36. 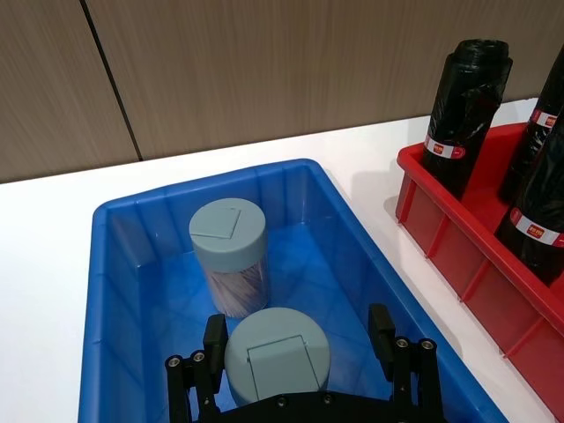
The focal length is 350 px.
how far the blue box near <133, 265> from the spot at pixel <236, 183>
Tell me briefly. I get 10.8 cm.
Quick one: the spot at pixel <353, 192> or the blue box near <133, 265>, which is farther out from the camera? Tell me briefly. The spot at pixel <353, 192> is deeper.
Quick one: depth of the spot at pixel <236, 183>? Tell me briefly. 27.8 cm from the camera.
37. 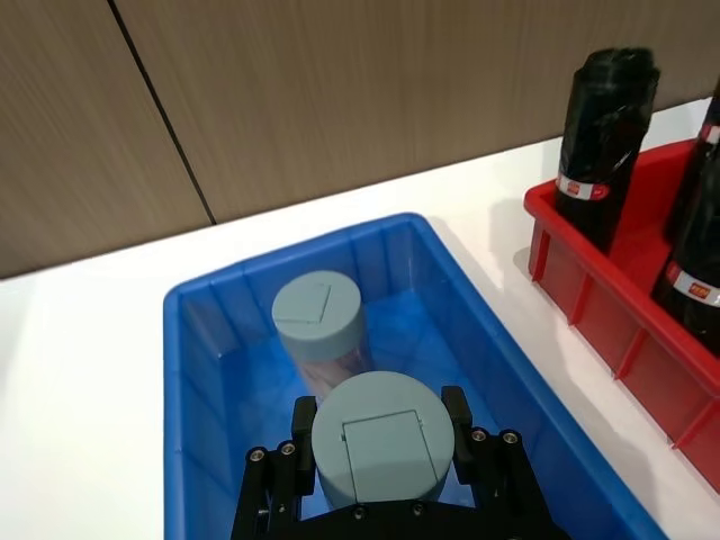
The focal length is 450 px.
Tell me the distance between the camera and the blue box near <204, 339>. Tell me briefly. That's 29.5 cm.
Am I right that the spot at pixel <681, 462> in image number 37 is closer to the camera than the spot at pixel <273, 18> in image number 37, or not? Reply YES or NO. YES
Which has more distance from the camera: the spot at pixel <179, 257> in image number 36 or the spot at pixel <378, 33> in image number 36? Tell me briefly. It's the spot at pixel <378, 33> in image number 36.
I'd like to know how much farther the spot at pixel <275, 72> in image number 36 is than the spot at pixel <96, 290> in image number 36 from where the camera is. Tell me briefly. 20.3 cm, approximately.
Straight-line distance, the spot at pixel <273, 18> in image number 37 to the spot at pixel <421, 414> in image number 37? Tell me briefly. The distance is about 32.5 cm.
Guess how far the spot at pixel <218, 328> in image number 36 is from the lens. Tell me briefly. Approximately 16.9 cm.
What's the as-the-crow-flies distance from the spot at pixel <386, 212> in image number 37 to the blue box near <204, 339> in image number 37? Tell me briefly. Roughly 21.5 cm in a straight line.
